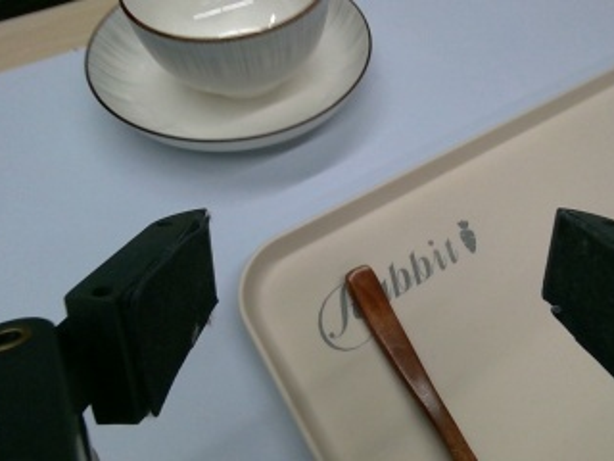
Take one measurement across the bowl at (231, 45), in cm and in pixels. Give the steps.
Actual span ≈ 9.0 cm
Opposite edges: (146, 48), (313, 48)
Span in pixels = 313 − 146 = 167 px
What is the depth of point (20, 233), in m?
0.226
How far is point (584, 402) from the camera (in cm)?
18.9
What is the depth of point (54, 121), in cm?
27.0
